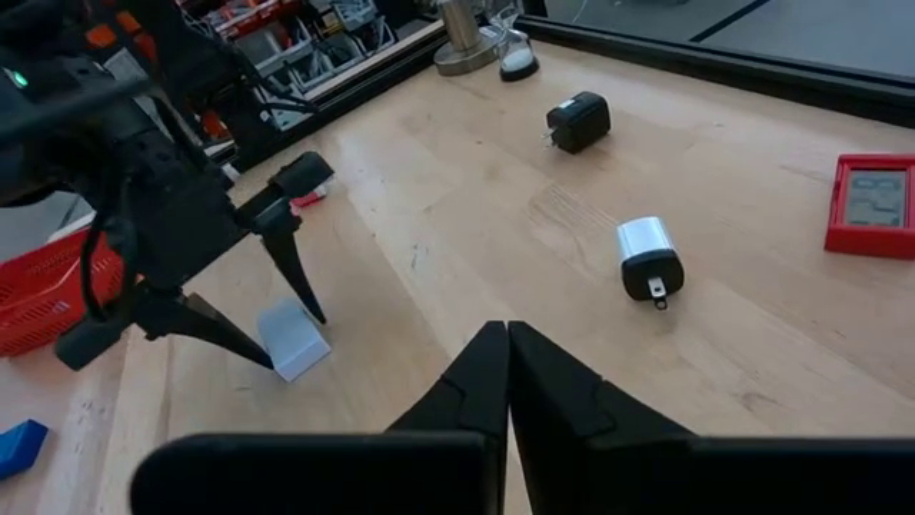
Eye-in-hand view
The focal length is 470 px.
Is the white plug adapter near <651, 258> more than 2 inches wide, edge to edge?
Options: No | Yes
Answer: No
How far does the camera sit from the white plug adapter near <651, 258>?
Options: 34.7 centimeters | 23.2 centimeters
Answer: 23.2 centimeters
